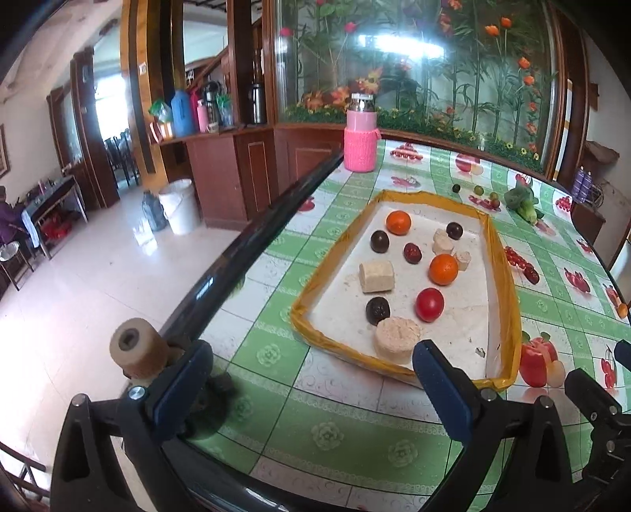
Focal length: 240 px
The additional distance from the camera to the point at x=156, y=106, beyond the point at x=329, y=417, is 1019 mm.
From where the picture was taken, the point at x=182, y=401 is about 70 mm away.
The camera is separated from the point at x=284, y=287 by 256 mm.
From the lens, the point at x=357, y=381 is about 177 mm away.
